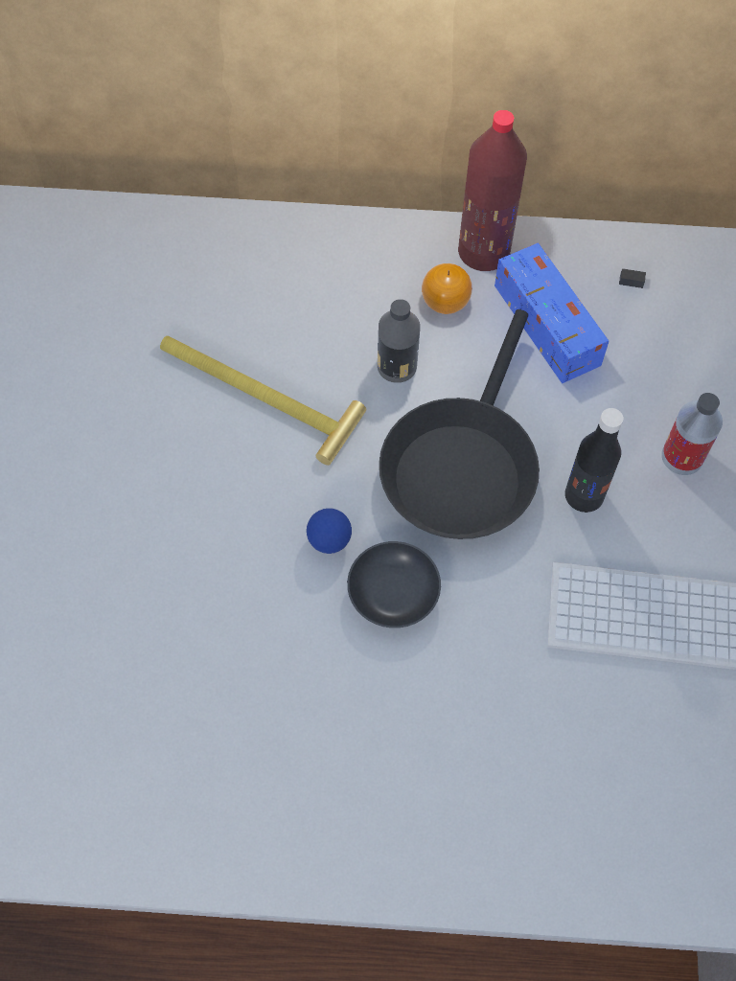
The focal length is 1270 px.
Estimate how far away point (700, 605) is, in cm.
183.3
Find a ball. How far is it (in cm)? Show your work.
Pixel: (329, 531)
Endpoints: (329, 508), (329, 553)
Size in pixels = 553 − 508 = 45 px
Physical size ≈ 6.5 cm
Distance from the camera = focal length × physical size ÷ size in pixels = 1270 × 6.5 ÷ 45 = 183.4 cm
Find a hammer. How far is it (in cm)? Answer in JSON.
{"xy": [274, 399], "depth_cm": 197.4}
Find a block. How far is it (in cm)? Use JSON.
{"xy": [632, 278], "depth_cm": 209.4}
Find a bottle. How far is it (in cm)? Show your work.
Pixel: (398, 343)
Endpoints: (377, 339), (417, 342)
Size in pixels = √((417 − 377)² + (342 − 339)²) = 40 px
Physical size ≈ 6.1 cm
Distance from the camera = focal length × physical size ÷ size in pixels = 1270 × 6.1 ÷ 40 = 193.7 cm
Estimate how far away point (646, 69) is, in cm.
204.4
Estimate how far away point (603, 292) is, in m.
2.102
